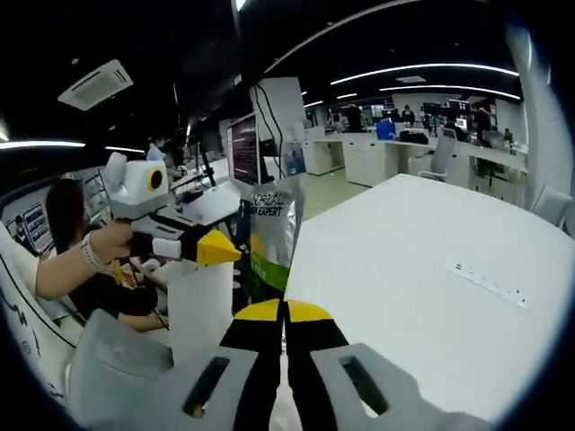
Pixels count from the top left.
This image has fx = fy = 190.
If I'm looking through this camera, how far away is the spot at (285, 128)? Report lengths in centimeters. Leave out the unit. 396.9
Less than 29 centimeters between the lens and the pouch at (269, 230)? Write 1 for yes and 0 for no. 1
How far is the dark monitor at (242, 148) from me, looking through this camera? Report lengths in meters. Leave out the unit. 0.594
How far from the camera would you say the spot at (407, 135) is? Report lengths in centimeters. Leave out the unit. 186.7
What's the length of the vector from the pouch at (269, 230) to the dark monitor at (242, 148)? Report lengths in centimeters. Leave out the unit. 53.1
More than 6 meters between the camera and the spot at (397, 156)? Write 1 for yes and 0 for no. 0
